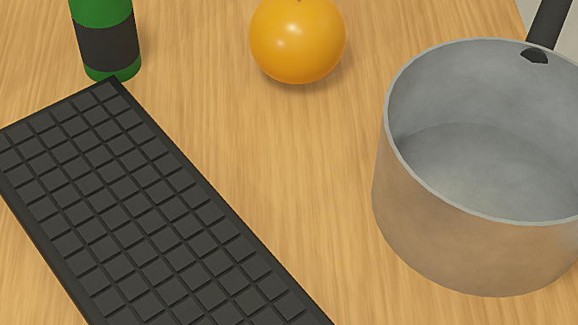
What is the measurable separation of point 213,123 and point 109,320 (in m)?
0.20

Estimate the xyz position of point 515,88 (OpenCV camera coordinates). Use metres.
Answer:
(0.178, -0.058, 0.617)

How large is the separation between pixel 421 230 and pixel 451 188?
93mm

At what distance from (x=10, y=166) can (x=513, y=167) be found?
39.2 cm

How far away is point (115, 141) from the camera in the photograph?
61.5 cm

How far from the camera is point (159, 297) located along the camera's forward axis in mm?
535

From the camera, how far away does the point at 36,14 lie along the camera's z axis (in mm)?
729

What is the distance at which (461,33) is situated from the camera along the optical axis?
2.393ft

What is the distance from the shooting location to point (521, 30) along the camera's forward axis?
735 mm

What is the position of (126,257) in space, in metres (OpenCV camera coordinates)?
(-0.114, 0.067, 0.554)

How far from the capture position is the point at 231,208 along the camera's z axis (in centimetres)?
58.4

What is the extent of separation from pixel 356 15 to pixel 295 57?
0.14 m

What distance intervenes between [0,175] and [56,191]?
0.05 meters

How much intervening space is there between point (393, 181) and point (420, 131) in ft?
0.42

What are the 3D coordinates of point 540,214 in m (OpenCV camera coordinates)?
(0.192, 0.040, 0.600)

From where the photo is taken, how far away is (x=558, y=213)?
0.60m

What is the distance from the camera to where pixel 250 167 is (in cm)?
62.5

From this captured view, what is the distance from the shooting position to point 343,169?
62.6 cm
